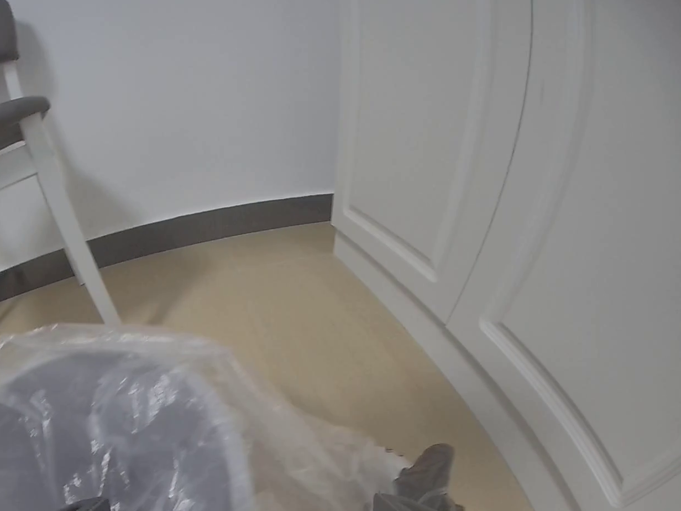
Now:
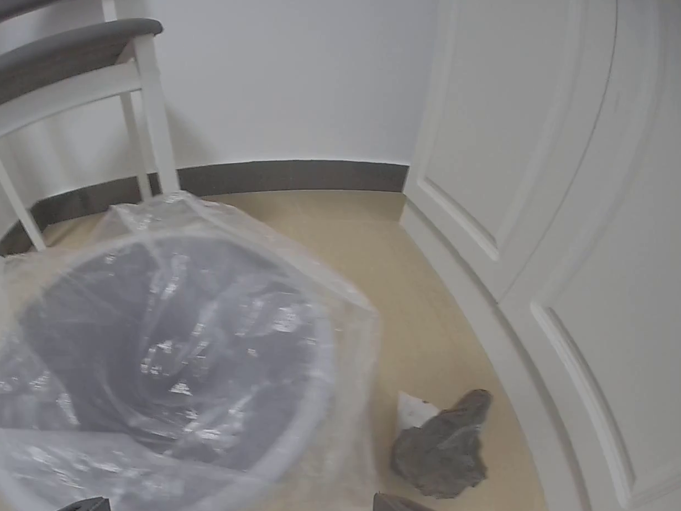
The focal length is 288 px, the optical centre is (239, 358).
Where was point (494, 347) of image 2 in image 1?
[449, 366]
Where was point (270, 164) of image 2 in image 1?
[196, 217]
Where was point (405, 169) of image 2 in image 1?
[330, 198]
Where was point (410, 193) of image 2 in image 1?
[338, 224]
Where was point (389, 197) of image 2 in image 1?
[320, 228]
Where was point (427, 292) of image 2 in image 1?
[371, 323]
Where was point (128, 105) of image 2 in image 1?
[39, 183]
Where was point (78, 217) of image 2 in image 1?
[14, 296]
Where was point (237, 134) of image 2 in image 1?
[159, 191]
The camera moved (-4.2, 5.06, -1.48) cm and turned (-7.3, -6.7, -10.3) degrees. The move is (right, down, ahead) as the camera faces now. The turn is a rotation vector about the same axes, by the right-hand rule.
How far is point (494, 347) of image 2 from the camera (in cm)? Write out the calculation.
Match in image 1: (449, 366)
Lens distortion: too large to triangulate
Depth by eye ≈ 39.7 cm
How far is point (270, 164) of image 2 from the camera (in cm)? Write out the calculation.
Match in image 1: (196, 217)
Lens distortion: too large to triangulate
Depth by eye ≈ 71.7 cm
